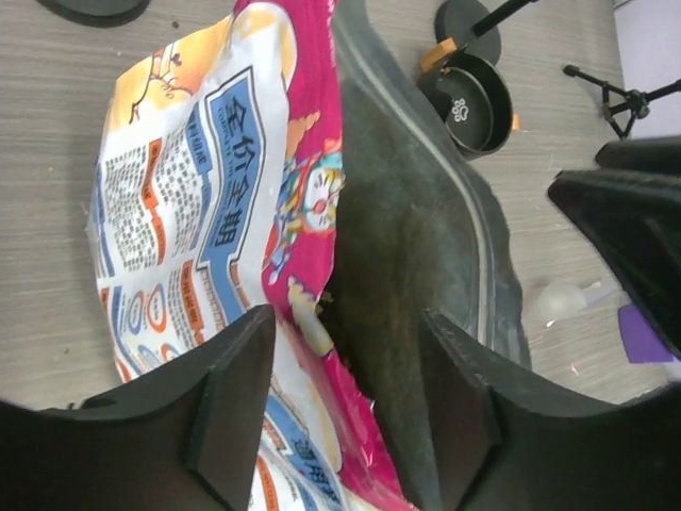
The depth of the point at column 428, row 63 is 57.1cm.
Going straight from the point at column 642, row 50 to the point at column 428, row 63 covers 52.1cm.
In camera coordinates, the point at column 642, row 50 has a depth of 81.6cm.
